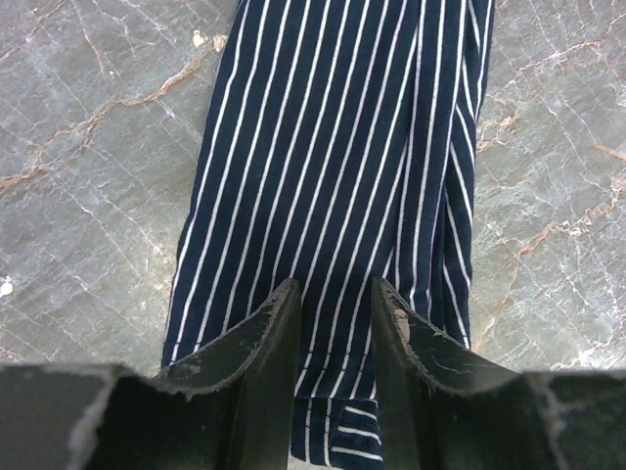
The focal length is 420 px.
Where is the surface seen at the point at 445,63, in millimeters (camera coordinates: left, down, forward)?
(-49, -63, 153)

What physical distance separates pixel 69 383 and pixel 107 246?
0.13 m

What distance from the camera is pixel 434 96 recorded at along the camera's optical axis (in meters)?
0.15

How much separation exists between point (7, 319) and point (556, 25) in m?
0.23

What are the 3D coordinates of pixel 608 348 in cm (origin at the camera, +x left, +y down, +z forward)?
(-12.8, 4.9, 17.3)

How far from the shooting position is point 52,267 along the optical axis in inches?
5.82

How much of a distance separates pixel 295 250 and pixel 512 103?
0.10 meters

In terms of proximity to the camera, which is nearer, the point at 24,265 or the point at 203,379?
the point at 203,379

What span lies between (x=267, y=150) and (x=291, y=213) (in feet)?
0.08

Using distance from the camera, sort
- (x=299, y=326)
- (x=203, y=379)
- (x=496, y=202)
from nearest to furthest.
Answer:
(x=203, y=379) < (x=299, y=326) < (x=496, y=202)

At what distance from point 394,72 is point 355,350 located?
0.10 metres

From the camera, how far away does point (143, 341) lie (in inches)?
6.00

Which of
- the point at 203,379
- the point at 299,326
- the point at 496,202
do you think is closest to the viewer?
the point at 203,379

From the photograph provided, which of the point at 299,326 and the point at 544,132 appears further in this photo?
the point at 544,132

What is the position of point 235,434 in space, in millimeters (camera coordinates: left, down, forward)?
(10, 27, 58)

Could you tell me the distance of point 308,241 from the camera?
0.508ft

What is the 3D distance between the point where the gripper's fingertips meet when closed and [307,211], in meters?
0.03

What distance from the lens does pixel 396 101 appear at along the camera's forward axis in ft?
0.50

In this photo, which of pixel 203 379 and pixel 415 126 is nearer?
pixel 203 379

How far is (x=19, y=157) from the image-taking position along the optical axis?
14.5cm

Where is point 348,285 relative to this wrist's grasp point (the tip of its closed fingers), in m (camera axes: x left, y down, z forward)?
(-0.006, 0.000, 0.008)

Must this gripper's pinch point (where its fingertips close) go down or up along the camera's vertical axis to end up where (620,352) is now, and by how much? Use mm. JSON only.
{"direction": "down", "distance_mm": 32}

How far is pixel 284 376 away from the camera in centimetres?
10.3

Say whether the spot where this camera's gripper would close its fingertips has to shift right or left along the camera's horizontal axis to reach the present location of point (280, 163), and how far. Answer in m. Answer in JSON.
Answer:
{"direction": "left", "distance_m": 0.019}

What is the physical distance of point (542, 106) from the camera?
164 mm

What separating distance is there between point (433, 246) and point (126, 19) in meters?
0.13

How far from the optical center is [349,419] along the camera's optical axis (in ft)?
0.52
